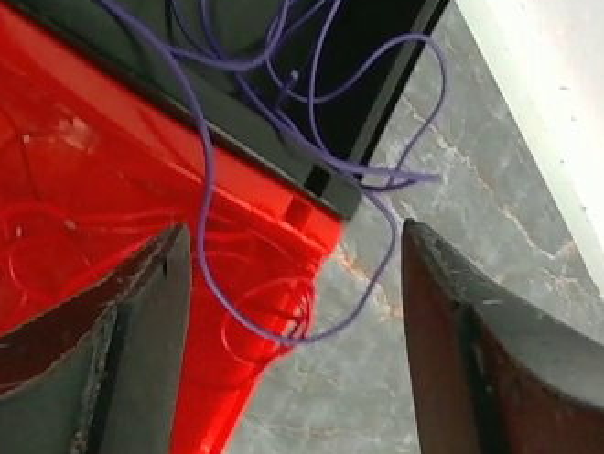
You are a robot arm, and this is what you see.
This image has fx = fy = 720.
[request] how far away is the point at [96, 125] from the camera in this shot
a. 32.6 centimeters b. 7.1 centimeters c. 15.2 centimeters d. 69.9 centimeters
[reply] c. 15.2 centimeters
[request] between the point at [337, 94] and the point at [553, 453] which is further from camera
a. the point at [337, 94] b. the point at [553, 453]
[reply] a. the point at [337, 94]
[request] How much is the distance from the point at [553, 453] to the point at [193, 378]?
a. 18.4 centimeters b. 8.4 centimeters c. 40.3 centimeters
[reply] a. 18.4 centimeters
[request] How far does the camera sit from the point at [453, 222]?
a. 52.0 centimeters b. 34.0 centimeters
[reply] b. 34.0 centimeters
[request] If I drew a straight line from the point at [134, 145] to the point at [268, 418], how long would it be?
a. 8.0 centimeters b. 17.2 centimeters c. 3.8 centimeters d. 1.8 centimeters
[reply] b. 17.2 centimeters
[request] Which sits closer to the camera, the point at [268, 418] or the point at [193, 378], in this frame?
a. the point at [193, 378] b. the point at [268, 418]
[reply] a. the point at [193, 378]
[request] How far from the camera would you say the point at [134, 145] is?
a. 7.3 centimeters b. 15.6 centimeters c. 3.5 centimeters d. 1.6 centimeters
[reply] b. 15.6 centimeters
